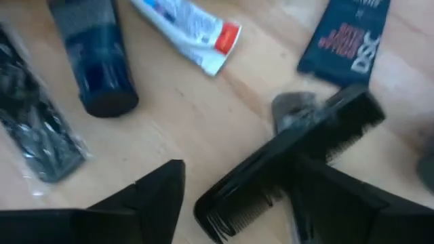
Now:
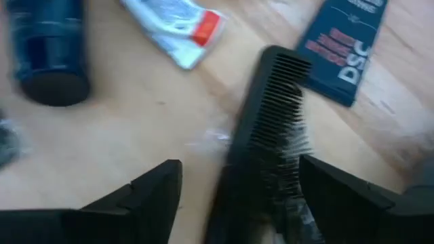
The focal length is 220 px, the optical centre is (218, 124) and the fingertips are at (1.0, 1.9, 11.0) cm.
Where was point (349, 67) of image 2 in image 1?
[361, 58]
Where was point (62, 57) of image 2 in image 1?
[113, 78]
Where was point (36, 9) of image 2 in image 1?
[90, 41]
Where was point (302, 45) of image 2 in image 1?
[315, 43]
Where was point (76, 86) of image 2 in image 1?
[126, 100]
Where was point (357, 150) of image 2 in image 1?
[375, 133]
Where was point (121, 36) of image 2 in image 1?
[154, 54]
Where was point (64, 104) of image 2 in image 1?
[117, 115]
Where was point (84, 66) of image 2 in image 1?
[130, 82]
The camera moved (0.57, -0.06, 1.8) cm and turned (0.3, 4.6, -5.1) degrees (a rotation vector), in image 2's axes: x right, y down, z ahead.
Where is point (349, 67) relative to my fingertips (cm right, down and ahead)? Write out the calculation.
In image 1: (361, 58)
Lens distortion: small
Corrected for the turn = (361, 58) rotated by (-0.3, -4.6, 5.1) degrees = (342, 74)
Parallax in x = 342 − 349 = -7 px, too small to triangulate
Depth by eye ≈ 11.8 cm
Right of the camera = (x − centre x) × depth ÷ focal length = (349 − 218) × 11.8 ÷ 220 = 7.0 cm
Down from the camera = (y − centre y) × depth ÷ focal length = (67 − 124) × 11.8 ÷ 220 = -3.1 cm
From the fingertips = (right, down, depth) − fingertips = (7.0, -3.1, 11.8) − (1.0, 1.9, 11.0) = (6.0, -5.0, 0.8) cm
Is that point where the fingertips would close? no
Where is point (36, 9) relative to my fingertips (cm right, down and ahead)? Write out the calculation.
In image 1: (90, 41)
Lens distortion: small
Corrected for the turn = (90, 41) rotated by (-0.3, -4.6, 5.1) degrees = (74, 26)
Parallax in x = 74 − 36 = 38 px
Pixels from centre = 74 − 218 = -144 px
Depth = (focal length × move right − pixels from centre × move ahead) ÷ parallax = (220 × 0.57 − (-144) × 1.8) ÷ 38 = (125.4 − (-259.2)) ÷ 38 = 384.6 ÷ 38 = 10.1 cm
Right of the camera = (x − centre x) × depth ÷ focal length = (36 − 218) × 10.1 ÷ 220 = -8.4 cm
Down from the camera = (y − centre y) × depth ÷ focal length = (9 − 124) × 10.1 ÷ 220 = -5.3 cm
From the fingertips = (right, down, depth) − fingertips = (-8.4, -5.3, 10.1) − (1.0, 1.9, 11.0) = (-9.4, -7.2, -0.9) cm
Is that point where the fingertips would close? no
